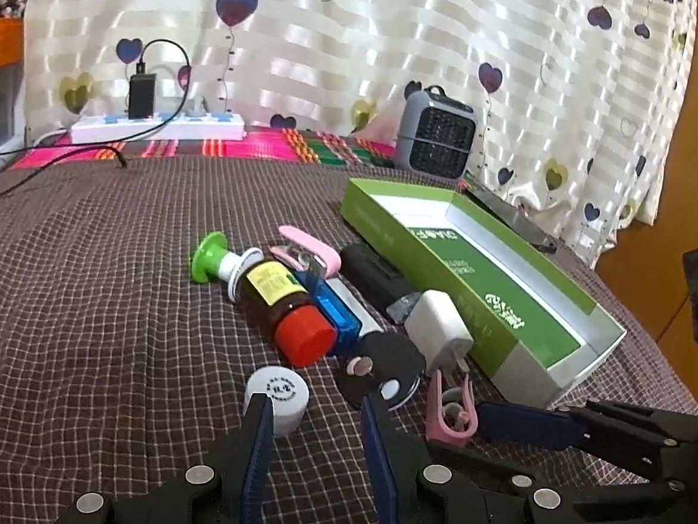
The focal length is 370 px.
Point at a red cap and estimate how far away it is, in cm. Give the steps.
Position in the image: (306, 336)
Opposite edges: (283, 352), (325, 319)
Size in the image = √((325 - 283)² + (352 - 319)²) = 53 px
Real size ≈ 2.6 cm
Depth = focal length × real size / size in the image = 370 × 2.6 / 53 = 18.2 cm
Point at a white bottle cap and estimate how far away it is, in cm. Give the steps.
Position in the image: (283, 384)
Opposite edges: (250, 377), (303, 417)
Size in the image = √((303 - 250)² + (417 - 377)²) = 66 px
Real size ≈ 2.8 cm
Depth = focal length × real size / size in the image = 370 × 2.8 / 66 = 15.7 cm
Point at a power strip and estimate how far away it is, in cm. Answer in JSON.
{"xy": [107, 128], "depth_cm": 40.2}
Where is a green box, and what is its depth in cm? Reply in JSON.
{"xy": [541, 333], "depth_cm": 25.6}
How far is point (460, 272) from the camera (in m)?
0.30
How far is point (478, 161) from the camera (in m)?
0.67
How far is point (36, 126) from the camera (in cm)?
40.1
